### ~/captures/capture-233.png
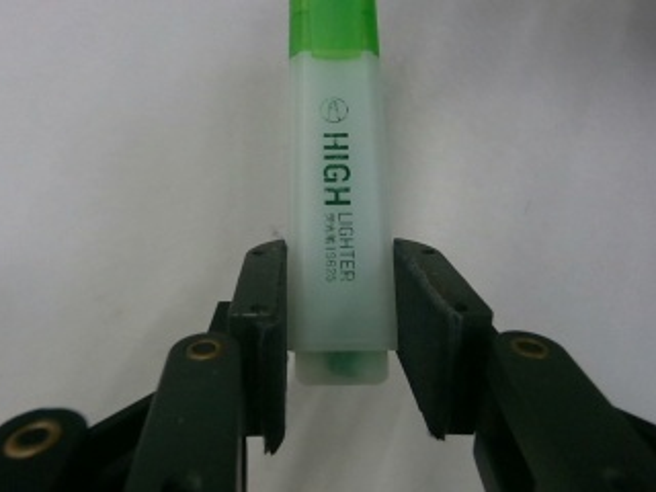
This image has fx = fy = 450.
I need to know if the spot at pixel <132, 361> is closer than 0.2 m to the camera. yep
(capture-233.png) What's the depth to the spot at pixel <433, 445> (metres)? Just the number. 0.130
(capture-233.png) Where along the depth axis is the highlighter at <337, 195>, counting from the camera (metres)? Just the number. 0.090
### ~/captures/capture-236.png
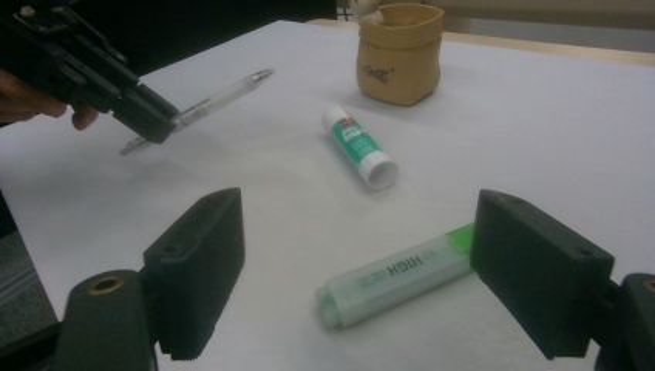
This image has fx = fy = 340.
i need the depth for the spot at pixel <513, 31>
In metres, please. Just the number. 1.591
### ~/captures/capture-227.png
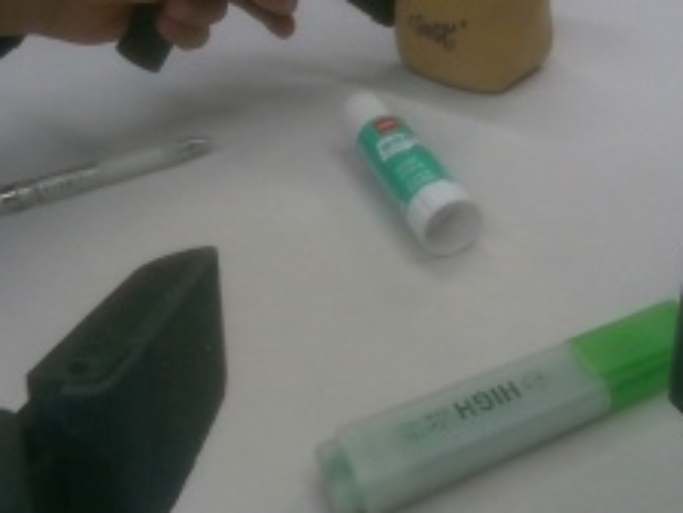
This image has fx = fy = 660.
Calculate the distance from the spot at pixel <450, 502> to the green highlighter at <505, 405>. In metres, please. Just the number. 0.030
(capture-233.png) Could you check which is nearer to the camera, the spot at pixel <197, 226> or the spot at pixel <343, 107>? spot at pixel <343, 107>
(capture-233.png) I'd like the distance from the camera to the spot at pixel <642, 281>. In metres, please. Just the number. 0.152
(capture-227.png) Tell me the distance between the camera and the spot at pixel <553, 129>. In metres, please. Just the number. 0.310
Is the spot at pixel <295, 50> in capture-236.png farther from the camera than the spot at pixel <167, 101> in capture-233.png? yep
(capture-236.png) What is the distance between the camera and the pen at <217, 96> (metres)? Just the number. 0.271
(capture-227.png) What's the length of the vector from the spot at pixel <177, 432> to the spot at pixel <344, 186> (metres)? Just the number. 0.224
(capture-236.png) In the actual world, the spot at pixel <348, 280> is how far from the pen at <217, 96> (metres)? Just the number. 0.184
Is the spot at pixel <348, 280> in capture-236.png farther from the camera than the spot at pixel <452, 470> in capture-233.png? yep
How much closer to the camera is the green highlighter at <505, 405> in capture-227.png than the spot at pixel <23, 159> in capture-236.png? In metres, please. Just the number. 0.174
